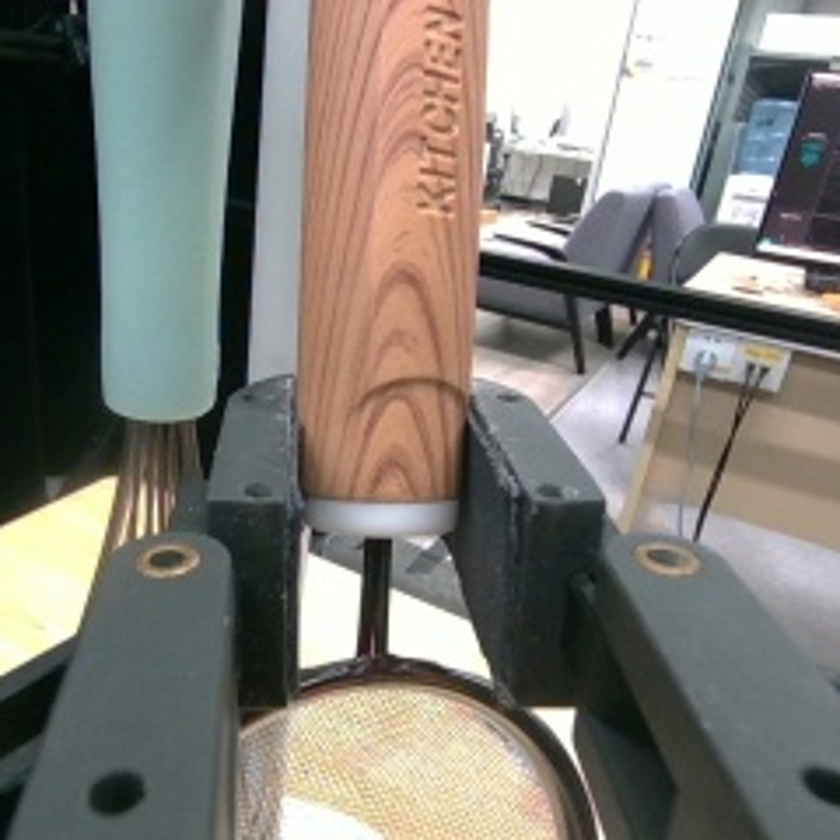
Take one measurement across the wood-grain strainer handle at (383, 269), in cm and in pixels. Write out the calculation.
Physical span: about 2.1 cm
Endpoints: (302, 266), (474, 273)
Apparent span = sqrt((474 - 302)^2 + (273 - 266)^2) = 172 px
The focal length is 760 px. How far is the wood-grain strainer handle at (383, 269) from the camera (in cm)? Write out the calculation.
Distance = focal length * physical span / apparent span = 760 * 2.1 / 172 = 9.3 cm
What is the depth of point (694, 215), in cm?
305.7
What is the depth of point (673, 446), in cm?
148.0
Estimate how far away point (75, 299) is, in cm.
141.0
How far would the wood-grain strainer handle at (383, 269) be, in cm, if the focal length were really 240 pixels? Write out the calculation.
Distance = focal length * physical span / apparent span = 240 * 2.1 / 172 = 2.9 cm
